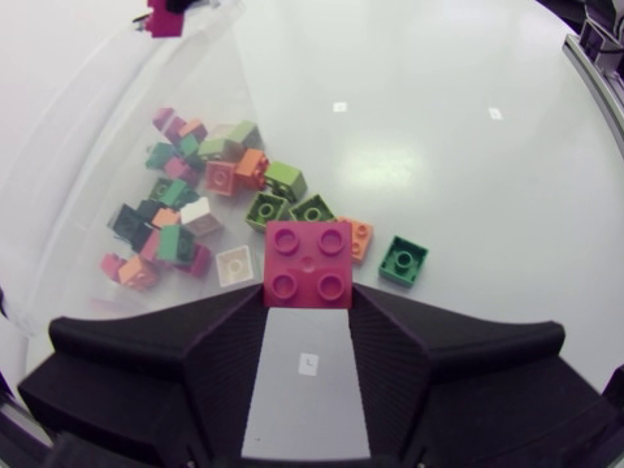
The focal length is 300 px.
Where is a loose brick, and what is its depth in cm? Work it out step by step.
Position in the image: (403, 260)
Edge pixels: (393, 283), (411, 242)
Size in the image = sqrt((411 - 393)^2 + (283 - 242)^2) = 45 px
Physical size: about 3.6 cm
Distance from the camera = focal length * physical size / size in the image = 300 * 3.6 / 45 = 24.0 cm
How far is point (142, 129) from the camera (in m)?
0.14
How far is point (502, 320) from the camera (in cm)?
19.9
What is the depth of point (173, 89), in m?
0.16
